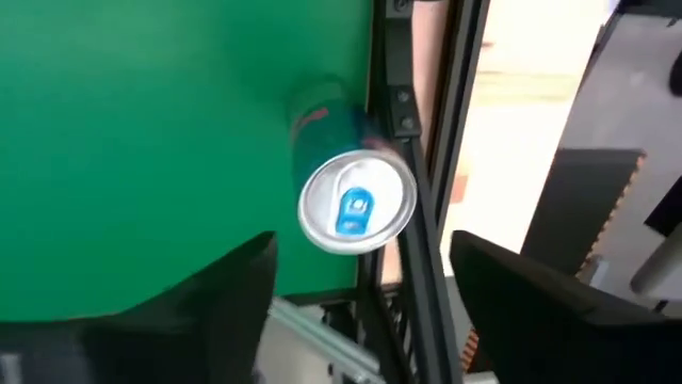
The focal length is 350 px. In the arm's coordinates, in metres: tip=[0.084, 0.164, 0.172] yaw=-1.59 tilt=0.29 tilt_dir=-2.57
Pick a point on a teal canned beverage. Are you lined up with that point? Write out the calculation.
Teal canned beverage: pixel (355, 205)
Where the gripper would land: (348, 177)
Gap right in the picture ~ 0.002 m
Gap up in the picture ~ -0.014 m
Picture right, in the arm's axes = (cos(yaw), sin(yaw)) = (cos(-1.59), sin(-1.59)) = (-0.019, -1.000)
Picture up, in the arm's axes = (-sin(yaw), cos(yaw)) = (1.000, -0.019)
Move = gap right * picture right + gap up * picture up = 0.002 * (-0.019, -1.000) + (-0.014) * (1.000, -0.019) = (-0.014, -0.002) m
New position = tip + move = (0.084, 0.164) + (-0.014, -0.002) = (0.070, 0.162) m
Length of the move = sqrt((-0.014)**2 + (-0.002)**2) = 0.014 m
Lined up (within 0.02 m)? 0.014 < 0.02, so yes
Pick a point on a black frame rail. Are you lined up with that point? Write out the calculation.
Black frame rail: pixel (396, 107)
Where the gripper would land: (348, 177)
Gap right in the picture ~ 0.045 m
Gap up in the picture ~ -0.001 m
Picture right, in the arm's axes = (cos(yaw), sin(yaw)) = (cos(-1.59), sin(-1.59)) = (-0.019, -1.000)
Picture up, in the arm's axes = (-sin(yaw), cos(yaw)) = (1.000, -0.019)
Move = gap right * picture right + gap up * picture up = 0.045 * (-0.019, -1.000) + (-0.001) * (1.000, -0.019) = (-0.002, -0.045) m
New position = tip + move = (0.084, 0.164) + (-0.002, -0.045) = (0.082, 0.119) m
Length of the move = sqrt((-0.002)**2 + (-0.045)**2) = 0.045 m
Lined up (within 0.02 m)? 0.045 >= 0.02, so no
